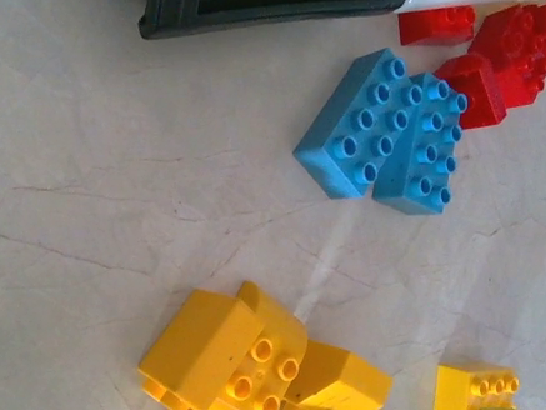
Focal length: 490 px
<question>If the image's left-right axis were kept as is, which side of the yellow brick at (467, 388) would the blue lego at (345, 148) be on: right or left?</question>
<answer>Left</answer>
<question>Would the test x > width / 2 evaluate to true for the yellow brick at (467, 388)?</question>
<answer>Yes</answer>
